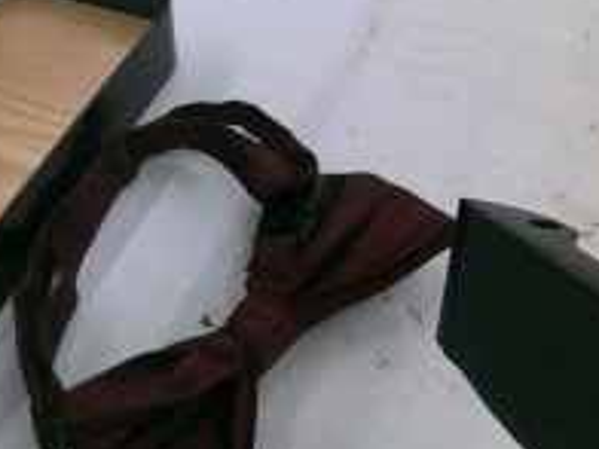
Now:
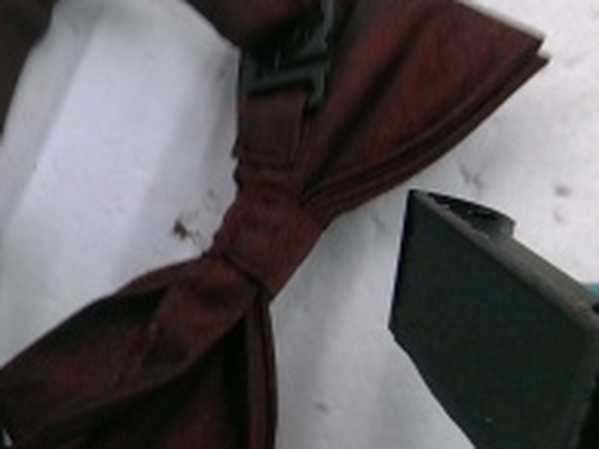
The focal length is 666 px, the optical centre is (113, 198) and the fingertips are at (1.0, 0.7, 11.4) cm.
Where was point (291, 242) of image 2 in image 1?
[277, 329]
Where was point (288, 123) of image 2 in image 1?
[284, 251]
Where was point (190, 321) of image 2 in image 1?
[201, 368]
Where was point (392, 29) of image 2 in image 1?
[362, 203]
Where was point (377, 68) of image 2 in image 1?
[349, 227]
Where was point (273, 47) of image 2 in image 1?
[282, 205]
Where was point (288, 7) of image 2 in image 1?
[293, 181]
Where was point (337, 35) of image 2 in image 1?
[327, 203]
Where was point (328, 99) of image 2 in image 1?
[313, 241]
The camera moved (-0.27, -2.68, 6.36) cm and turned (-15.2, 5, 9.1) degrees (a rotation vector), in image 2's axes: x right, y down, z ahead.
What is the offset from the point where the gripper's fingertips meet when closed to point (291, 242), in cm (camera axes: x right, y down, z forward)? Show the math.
Same point in image 1: (277, 329)
Lens distortion: small
With the camera's turn undone = (277, 329) rotated by (15.2, -5, -9.1) degrees = (219, 128)
Disparity in y = 128 − 242 = -114 px
Pixels from centre = 128 − 198 = -70 px
Depth = (focal length × move down − pixels from centre × move ahead) / disparity = (666 × (-2.68) − (-70) × 6.36) / (-114) = (-1784.88 − (-445.2)) / (-114) = -1339.68 / (-114) = 11.8 cm
Right of the camera = (x − centre x) × depth / focal length = (291 − 113) × 11.8 / 666 = 3.2 cm
Down from the camera = (y − centre y) × depth / focal length = (242 − 198) × 11.8 / 666 = 0.8 cm
Offset = (right, down, depth) − fingertips = (3.2, 0.8, 11.8) − (1.0, 0.7, 11.4) = (2.2, 0.1, 0.4) cm
Between the fingers? maybe
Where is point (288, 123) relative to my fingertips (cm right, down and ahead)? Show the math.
Same point in image 1: (284, 251)
Lens distortion: small
With the camera's turn undone = (284, 251) rotated by (15.2, -5, -9.1) degrees = (218, 51)
Disparity in y = 51 − 123 = -72 px
Pixels from centre = 51 − 198 = -147 px
Depth = (focal length × move down − pixels from centre × move ahead) / disparity = (666 × (-2.68) − (-147) × 6.36) / (-72) = (-1784.88 − (-934.92)) / (-72) = -849.96 / (-72) = 11.8 cm
Right of the camera = (x − centre x) × depth / focal length = (288 − 113) × 11.8 / 666 = 3.1 cm
Down from the camera = (y − centre y) × depth / focal length = (123 − 198) × 11.8 / 666 = -1.3 cm
Offset = (right, down, depth) − fingertips = (3.1, -1.3, 11.8) − (1.0, 0.7, 11.4) = (2.1, -2.0, 0.4) cm
Between the fingers? no
